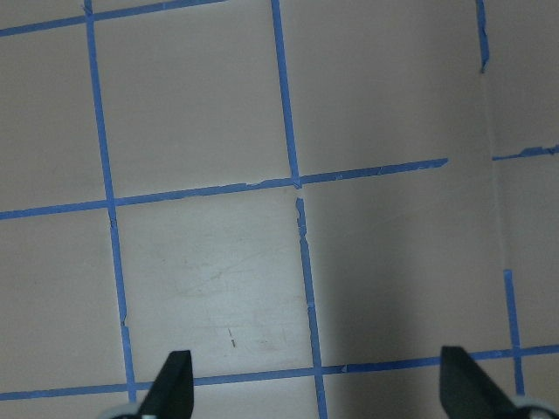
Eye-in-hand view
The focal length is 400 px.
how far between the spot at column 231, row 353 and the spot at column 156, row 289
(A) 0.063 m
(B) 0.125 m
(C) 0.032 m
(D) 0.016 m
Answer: (B)
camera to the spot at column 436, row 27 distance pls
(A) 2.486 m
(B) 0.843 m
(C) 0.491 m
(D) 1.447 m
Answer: (C)
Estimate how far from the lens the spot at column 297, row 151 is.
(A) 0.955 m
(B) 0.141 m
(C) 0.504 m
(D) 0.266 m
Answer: (C)
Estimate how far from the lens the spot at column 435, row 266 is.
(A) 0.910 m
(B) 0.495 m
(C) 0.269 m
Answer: (B)
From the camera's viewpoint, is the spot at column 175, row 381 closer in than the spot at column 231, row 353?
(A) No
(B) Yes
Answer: (B)
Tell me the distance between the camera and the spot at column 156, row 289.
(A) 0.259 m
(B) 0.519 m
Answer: (B)
